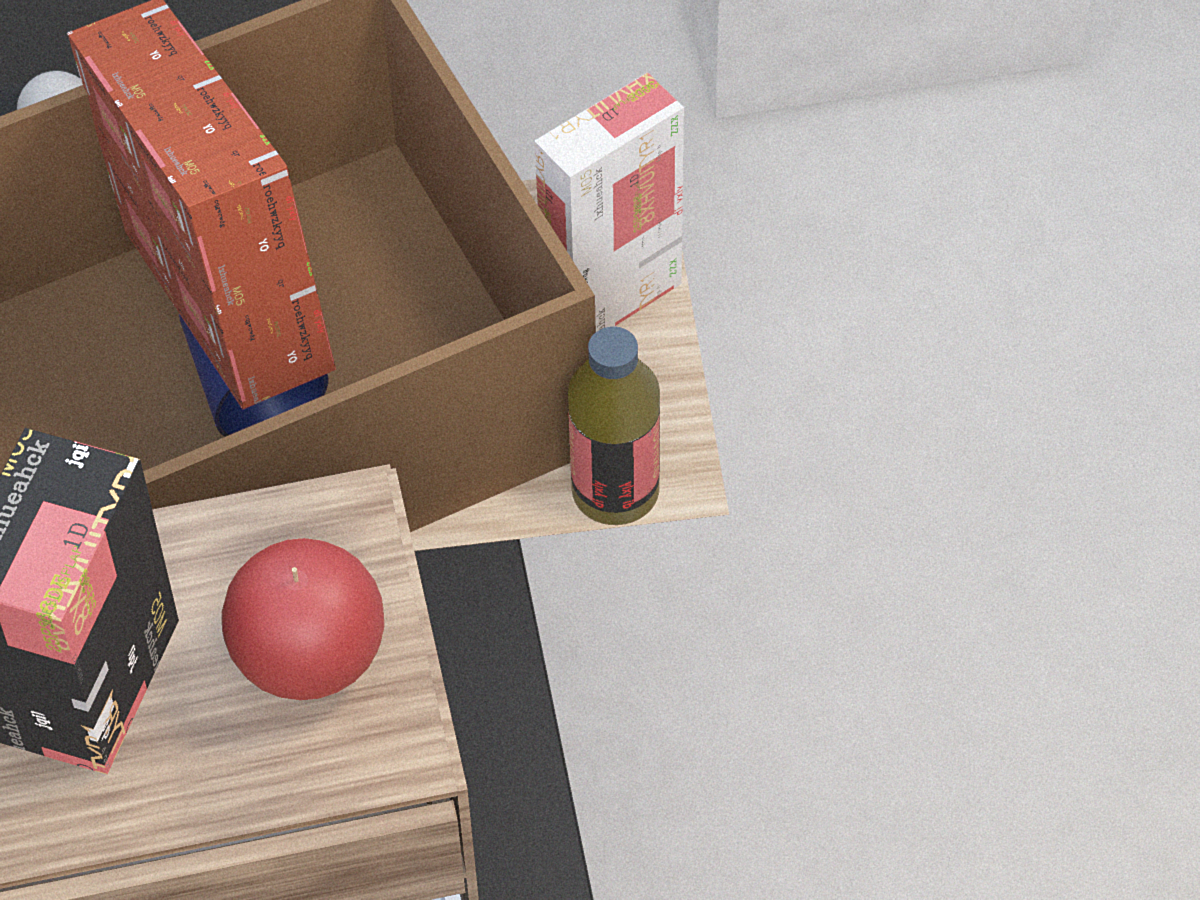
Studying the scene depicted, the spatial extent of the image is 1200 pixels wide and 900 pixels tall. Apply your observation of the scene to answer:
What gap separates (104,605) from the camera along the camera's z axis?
1555 mm

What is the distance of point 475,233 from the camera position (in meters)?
2.114

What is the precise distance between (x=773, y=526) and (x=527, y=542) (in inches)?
9.27

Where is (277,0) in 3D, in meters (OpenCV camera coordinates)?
(-0.261, -0.364, 2.589)

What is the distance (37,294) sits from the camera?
84.74 inches

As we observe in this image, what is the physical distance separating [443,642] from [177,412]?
9.83 inches

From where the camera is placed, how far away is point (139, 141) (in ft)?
6.320

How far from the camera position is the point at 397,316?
2138 millimetres

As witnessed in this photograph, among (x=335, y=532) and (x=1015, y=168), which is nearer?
(x=335, y=532)

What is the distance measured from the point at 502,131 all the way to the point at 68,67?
793mm

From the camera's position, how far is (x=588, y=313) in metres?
1.951

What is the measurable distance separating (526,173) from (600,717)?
644 millimetres

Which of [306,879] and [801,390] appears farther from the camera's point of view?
[801,390]

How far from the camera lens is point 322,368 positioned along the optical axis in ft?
6.519

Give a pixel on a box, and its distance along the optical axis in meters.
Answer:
[204,201], 1.869 meters

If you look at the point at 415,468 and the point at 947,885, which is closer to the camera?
the point at 415,468

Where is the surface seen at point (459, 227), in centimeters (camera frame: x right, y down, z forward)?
(-9.4, -14.9, 214.8)

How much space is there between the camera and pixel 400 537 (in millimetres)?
1706
